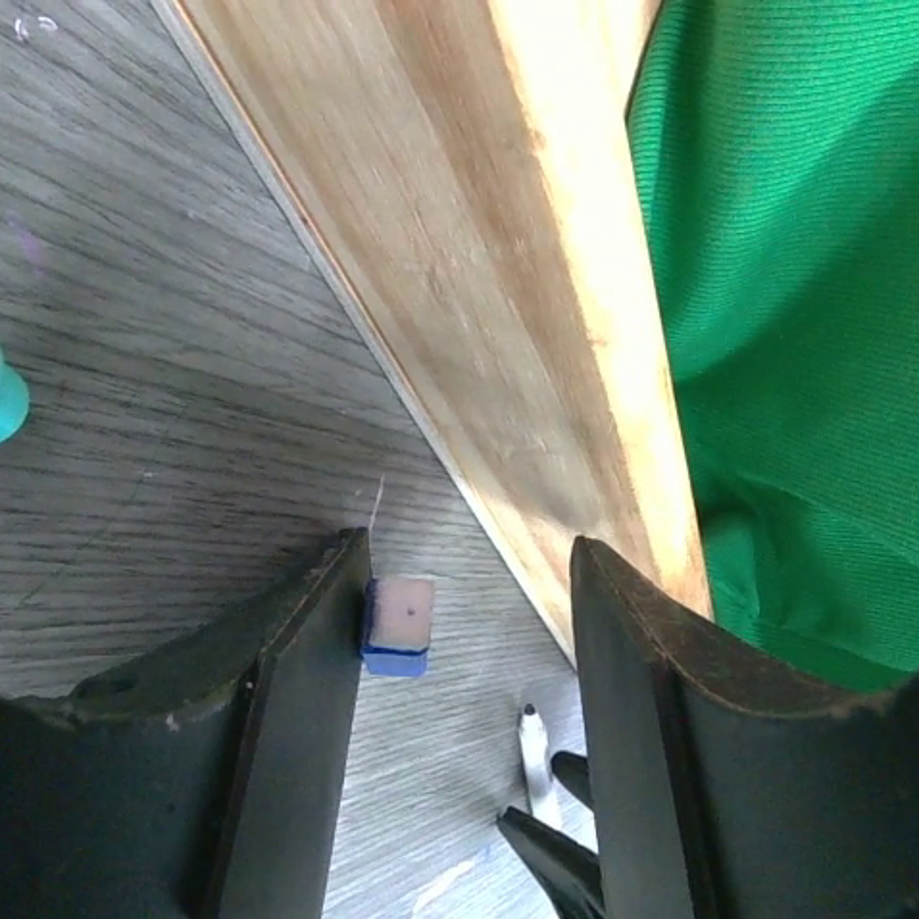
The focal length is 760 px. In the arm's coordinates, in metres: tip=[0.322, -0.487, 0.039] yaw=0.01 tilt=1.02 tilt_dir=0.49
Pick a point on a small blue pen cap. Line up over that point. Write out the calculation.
Small blue pen cap: pixel (400, 627)
Going straight down, the gripper lands at: (389, 520)
Offset right in the image ≈ -0.019 m
Offset up in the image ≈ -0.008 m
Image right, in the arm's axes = (cos(yaw), sin(yaw)) = (cos(0.01), sin(0.01)) = (1.000, 0.010)
Image up, in the arm's axes = (-sin(yaw), cos(yaw)) = (-0.010, 1.000)
Move = offset right × image right + offset up × image up = -0.019 × (1.000, 0.010) + (-0.008) × (-0.010, 1.000) = (-0.019, -0.008) m
Goal = tip + move = (0.322, -0.487) + (-0.019, -0.008) = (0.303, -0.495) m
Length of the move = √((-0.019)² + (-0.008)²) = 0.021 m
Lined up before the move (within 0.02 m)? 0.021 ≥ 0.02, so no
